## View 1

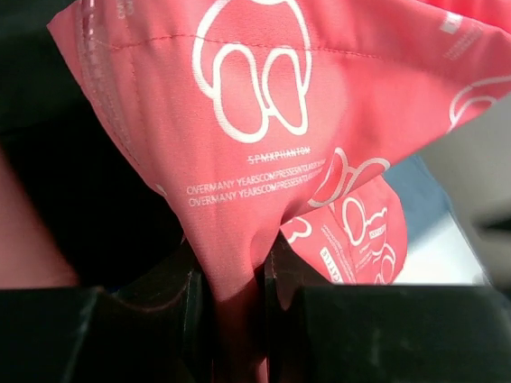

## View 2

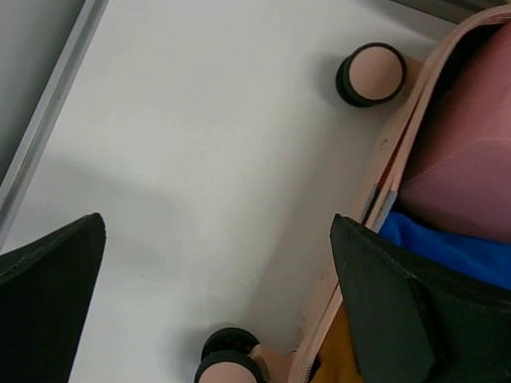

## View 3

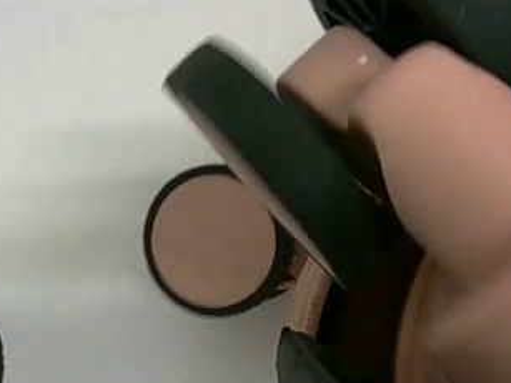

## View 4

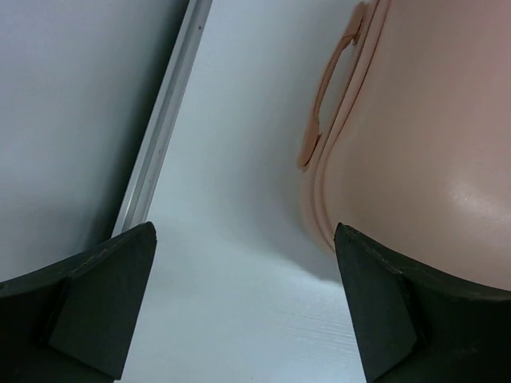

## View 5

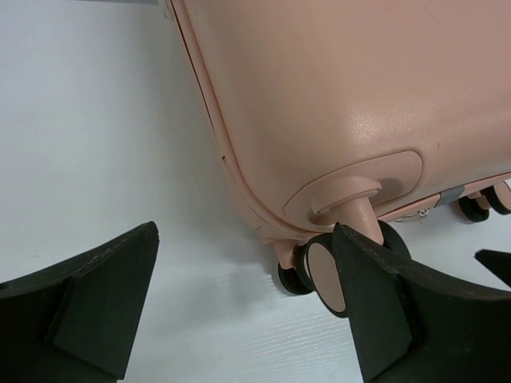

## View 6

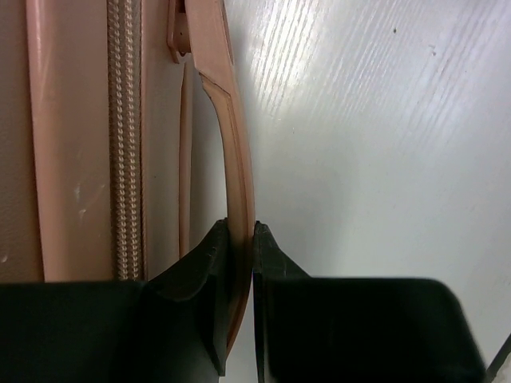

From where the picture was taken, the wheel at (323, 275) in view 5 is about 0.215 metres away.
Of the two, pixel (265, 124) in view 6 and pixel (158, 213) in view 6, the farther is pixel (265, 124) in view 6.
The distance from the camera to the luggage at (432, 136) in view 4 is 0.206 metres.
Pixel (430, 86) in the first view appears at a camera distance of 0.141 metres.
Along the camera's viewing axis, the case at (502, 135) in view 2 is 0.249 metres out.
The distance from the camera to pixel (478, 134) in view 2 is 0.258 metres.
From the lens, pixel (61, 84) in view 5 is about 0.393 metres away.
